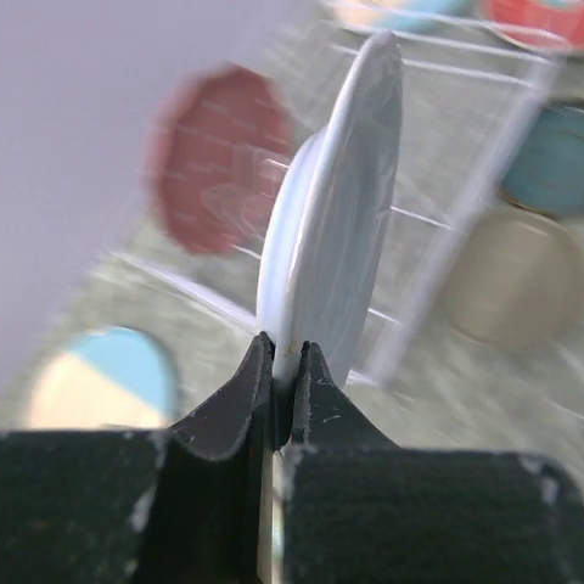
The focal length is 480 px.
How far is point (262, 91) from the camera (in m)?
0.503
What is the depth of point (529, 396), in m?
0.416
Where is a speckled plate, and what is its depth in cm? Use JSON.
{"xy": [579, 152], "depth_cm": 47.6}
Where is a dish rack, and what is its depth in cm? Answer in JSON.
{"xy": [475, 90], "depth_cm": 54.9}
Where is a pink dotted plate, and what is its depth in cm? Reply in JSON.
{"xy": [223, 124], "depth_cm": 48.6}
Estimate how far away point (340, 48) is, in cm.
64.6
